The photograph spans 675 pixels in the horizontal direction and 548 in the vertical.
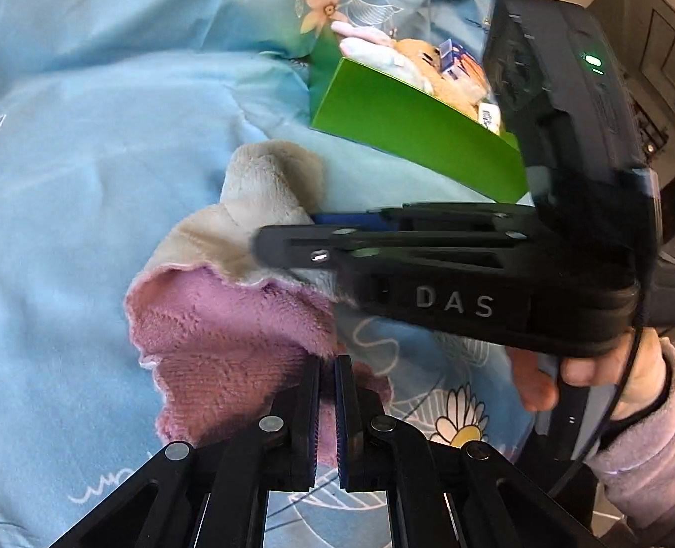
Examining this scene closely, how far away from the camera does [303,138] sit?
0.766ft

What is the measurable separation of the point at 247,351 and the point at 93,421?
0.076 meters

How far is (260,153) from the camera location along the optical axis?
0.154 meters

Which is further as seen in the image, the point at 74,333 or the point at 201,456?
the point at 74,333

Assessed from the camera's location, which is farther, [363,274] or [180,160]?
[180,160]

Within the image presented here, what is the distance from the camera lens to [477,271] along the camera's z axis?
0.062 meters

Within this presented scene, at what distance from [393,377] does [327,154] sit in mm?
174

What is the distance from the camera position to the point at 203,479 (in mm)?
59

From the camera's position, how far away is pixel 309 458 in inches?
2.66

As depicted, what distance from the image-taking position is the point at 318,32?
31.3 cm

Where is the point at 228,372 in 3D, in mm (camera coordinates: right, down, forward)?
(-41, 37, 107)

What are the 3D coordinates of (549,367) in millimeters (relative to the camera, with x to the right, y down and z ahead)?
(89, 38, 102)

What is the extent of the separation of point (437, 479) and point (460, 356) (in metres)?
0.134

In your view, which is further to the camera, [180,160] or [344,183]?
[344,183]

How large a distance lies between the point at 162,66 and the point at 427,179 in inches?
11.27

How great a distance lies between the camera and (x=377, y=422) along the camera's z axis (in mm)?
77

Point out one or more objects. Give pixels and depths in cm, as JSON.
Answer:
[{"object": "purple fleece cloth", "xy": [230, 333], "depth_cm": 11.6}, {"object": "green box", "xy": [410, 127], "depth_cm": 24.8}]

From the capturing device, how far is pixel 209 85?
0.227 metres
